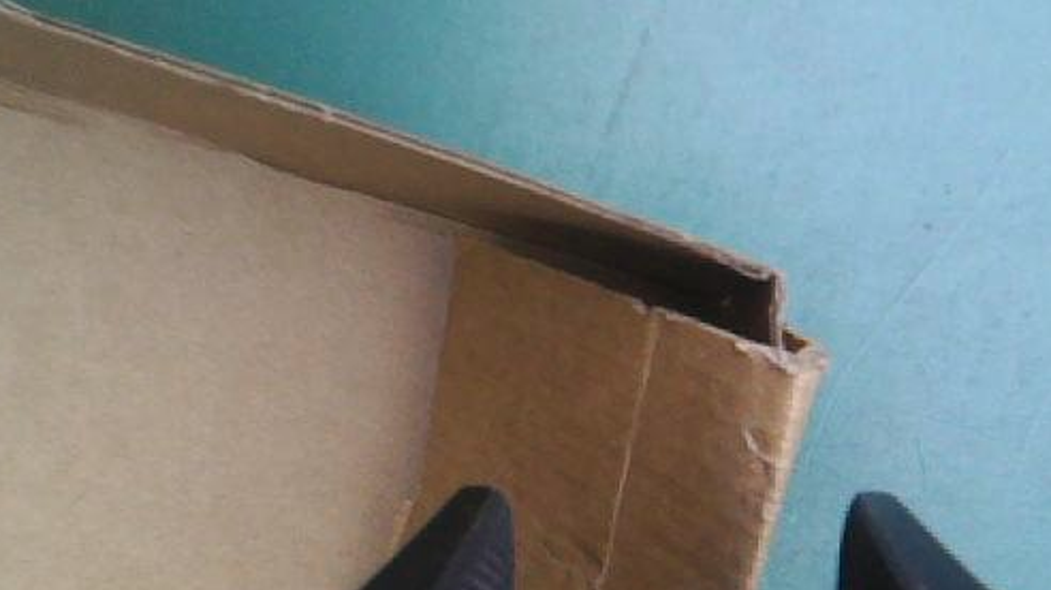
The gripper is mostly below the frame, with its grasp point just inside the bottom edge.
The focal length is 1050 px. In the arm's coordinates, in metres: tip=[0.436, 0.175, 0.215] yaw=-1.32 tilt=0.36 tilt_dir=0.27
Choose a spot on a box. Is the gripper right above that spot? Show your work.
Box: at (278, 321)
Spot straight below the gripper: (674, 513)
Offset right in the image ≈ -0.091 m
Offset up in the image ≈ 0.022 m
Image right, in the arm's axes = (cos(yaw), sin(yaw)) = (cos(-1.32), sin(-1.32)) = (0.248, -0.969)
Image up, in the arm's axes = (-sin(yaw), cos(yaw)) = (0.969, 0.248)
Move = offset right * image right + offset up * image up = -0.091 * (0.248, -0.969) + 0.022 * (0.969, 0.248) = (-0.001, 0.094) m
New position = tip + move = (0.436, 0.175) + (-0.001, 0.094) = (0.435, 0.269) m
Length of the move = sqrt((-0.001)^2 + 0.094^2) = 0.094 m
Lined up (within 0.02 m)? 0.094 >= 0.02, so no
